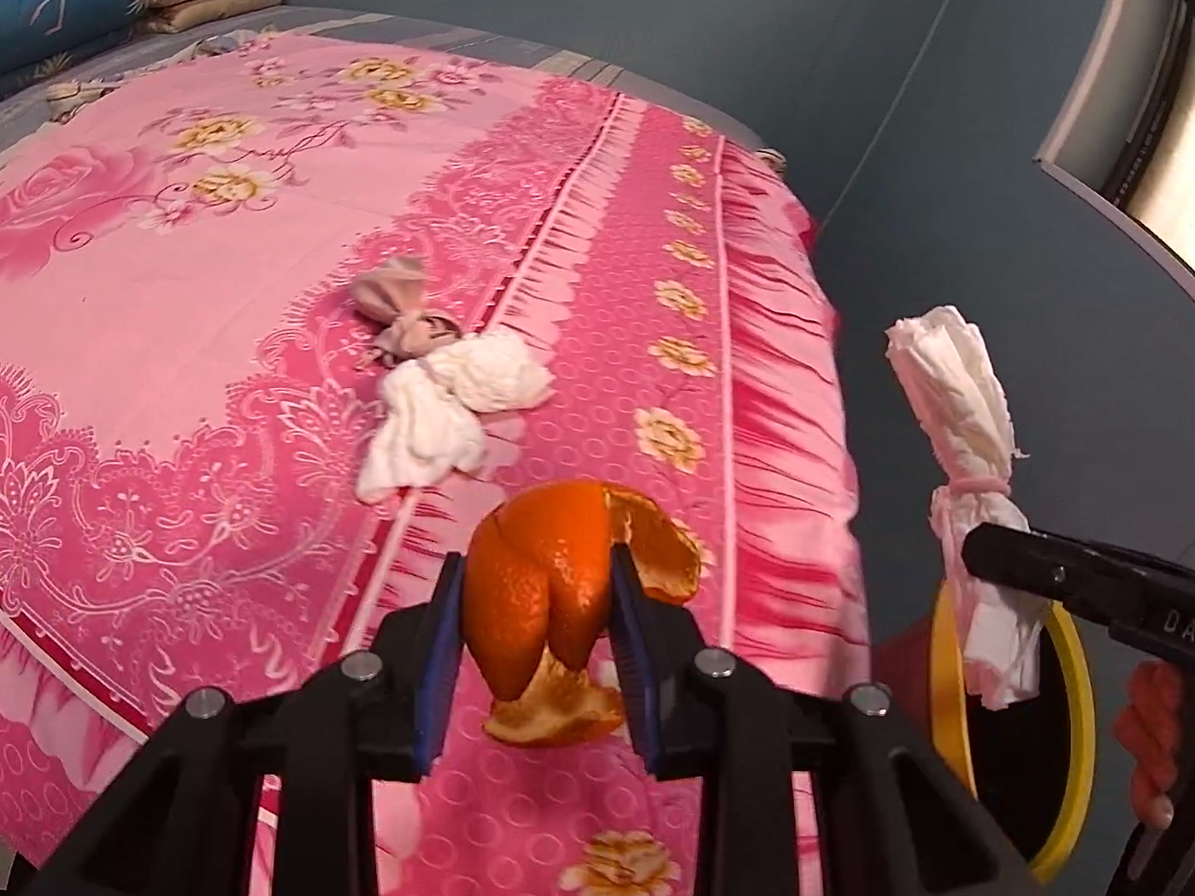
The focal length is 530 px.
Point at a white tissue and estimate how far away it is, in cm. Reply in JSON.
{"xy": [432, 435], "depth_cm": 27.4}
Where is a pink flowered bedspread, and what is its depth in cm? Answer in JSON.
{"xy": [114, 404], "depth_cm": 24.2}
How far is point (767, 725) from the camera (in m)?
0.062
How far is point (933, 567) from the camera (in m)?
0.593
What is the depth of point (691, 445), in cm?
34.3
